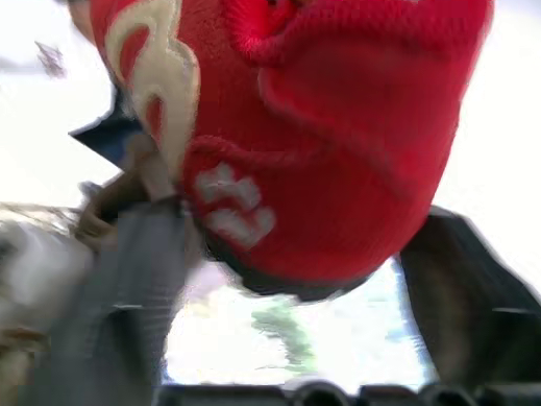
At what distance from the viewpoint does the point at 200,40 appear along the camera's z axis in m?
0.08

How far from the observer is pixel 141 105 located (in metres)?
0.09

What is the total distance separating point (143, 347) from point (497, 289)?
60 millimetres

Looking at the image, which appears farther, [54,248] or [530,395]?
[54,248]

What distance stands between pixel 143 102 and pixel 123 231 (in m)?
0.03

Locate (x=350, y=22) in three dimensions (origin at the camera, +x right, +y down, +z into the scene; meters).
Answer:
(0.011, -0.024, 0.055)

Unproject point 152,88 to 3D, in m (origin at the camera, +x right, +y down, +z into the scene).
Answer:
(-0.025, -0.024, 0.086)

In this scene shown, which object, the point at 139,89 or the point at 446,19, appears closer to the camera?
the point at 446,19

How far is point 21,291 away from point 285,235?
18.7 cm

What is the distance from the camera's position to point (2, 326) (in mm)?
211

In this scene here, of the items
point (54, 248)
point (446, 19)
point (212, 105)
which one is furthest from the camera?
point (54, 248)

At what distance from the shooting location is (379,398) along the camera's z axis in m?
0.06

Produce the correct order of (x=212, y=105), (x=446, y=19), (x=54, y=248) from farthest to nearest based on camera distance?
1. (x=54, y=248)
2. (x=212, y=105)
3. (x=446, y=19)

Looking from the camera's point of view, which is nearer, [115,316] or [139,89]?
[115,316]

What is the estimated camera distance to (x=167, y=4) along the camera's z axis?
0.08 metres

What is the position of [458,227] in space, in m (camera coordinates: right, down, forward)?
(0.035, 0.004, 0.078)

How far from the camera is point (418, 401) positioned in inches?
2.27

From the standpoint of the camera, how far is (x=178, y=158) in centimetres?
8.1

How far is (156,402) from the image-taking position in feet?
0.18

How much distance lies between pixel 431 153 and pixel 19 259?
8.33 inches

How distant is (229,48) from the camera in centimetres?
7.0

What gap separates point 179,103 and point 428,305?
2.41 inches
